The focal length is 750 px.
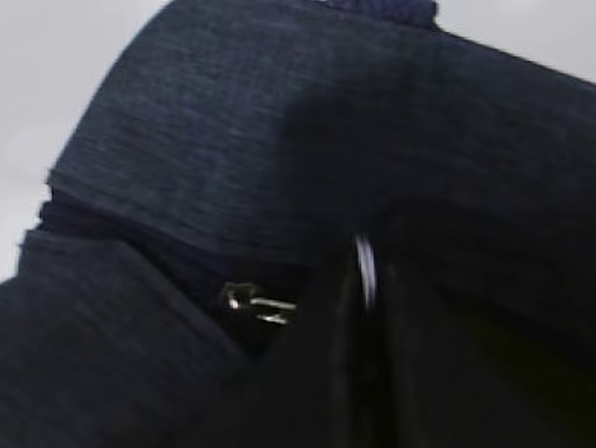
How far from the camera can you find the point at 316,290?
105 millimetres

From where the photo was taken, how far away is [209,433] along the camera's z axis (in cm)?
7.6

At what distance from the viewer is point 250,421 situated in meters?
0.077

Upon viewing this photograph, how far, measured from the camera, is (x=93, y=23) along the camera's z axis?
47.6 cm

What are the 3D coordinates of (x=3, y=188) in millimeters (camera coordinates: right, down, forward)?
(-168, -22, 452)

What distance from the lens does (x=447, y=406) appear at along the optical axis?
3.06 inches

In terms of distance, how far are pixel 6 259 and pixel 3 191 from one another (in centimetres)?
4.4

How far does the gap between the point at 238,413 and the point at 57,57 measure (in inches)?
17.35

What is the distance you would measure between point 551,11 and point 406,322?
305 mm

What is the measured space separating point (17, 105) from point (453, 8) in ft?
0.894

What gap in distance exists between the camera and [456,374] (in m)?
0.084

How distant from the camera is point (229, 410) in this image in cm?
8.0

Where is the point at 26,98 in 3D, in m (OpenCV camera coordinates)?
(-0.165, -0.078, 0.473)

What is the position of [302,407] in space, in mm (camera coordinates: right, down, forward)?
(1, 19, 79)

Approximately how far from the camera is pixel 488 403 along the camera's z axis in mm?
78

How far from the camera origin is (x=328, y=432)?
0.075m

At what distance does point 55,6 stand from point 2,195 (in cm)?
13.3
